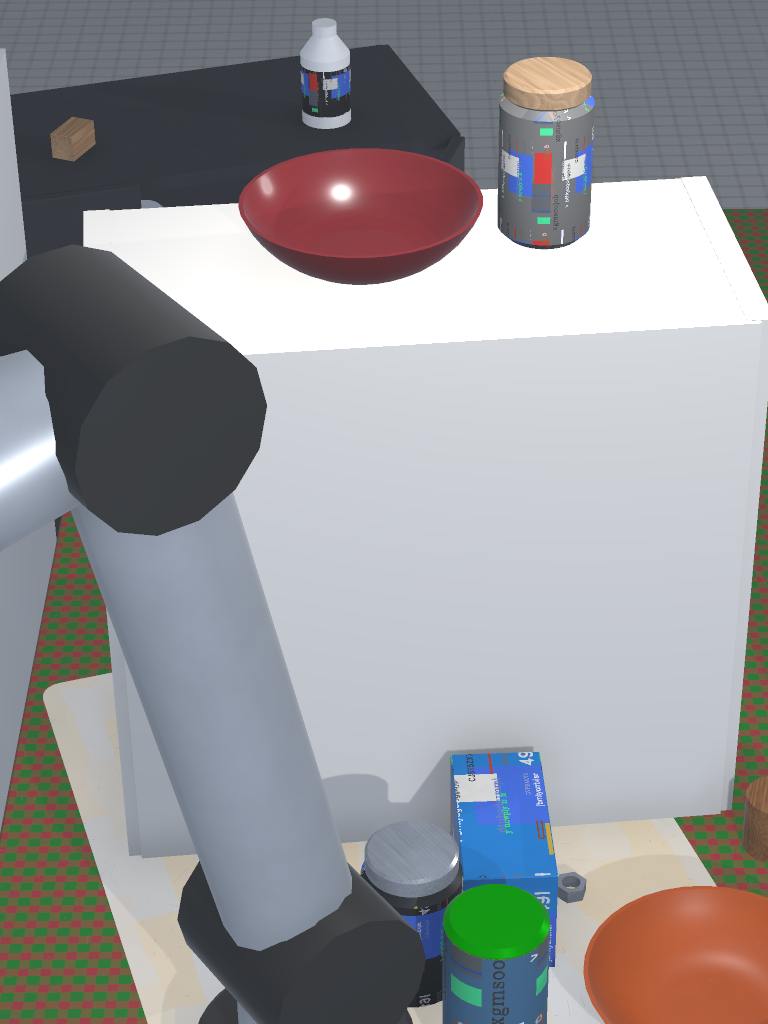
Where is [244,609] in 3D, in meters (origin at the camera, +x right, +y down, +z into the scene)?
(-0.073, 0.051, 1.276)

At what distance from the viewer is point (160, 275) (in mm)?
1594

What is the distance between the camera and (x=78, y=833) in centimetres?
174.7

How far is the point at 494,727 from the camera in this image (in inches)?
66.55

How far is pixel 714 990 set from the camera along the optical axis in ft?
5.260

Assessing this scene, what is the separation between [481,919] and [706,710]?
0.950 ft

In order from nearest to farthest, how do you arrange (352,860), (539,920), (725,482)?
(539,920), (725,482), (352,860)

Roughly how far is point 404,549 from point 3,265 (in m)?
0.972

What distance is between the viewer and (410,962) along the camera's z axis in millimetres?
1465

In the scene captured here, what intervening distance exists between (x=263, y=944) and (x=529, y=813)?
0.887 ft

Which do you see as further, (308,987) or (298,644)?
(298,644)

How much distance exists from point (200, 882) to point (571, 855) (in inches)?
13.47

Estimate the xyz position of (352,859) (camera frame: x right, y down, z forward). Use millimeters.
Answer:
(-22, 246, 1720)

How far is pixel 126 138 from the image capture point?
9.802 ft

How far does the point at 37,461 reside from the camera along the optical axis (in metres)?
1.152

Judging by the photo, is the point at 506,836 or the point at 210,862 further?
the point at 506,836

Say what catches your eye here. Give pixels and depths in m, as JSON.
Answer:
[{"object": "bowl", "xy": [361, 213], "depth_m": 1.647}, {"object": "nut", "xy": [571, 882], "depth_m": 1.692}]

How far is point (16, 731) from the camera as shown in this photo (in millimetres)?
2494
